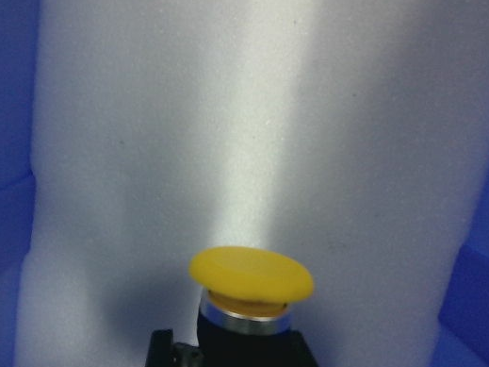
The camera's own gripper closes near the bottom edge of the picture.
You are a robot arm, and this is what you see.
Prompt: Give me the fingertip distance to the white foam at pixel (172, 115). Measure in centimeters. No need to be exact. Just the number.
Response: 9

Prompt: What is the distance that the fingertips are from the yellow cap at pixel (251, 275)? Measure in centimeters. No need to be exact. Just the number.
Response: 3

